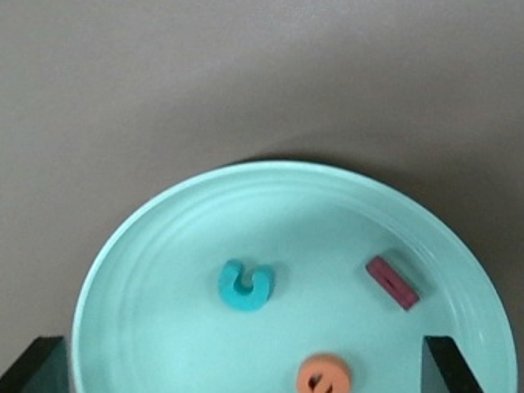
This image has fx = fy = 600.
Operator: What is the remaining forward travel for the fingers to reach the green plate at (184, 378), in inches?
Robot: 4.7in
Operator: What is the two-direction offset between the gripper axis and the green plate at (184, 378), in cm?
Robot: left 3.8cm and down 7.2cm
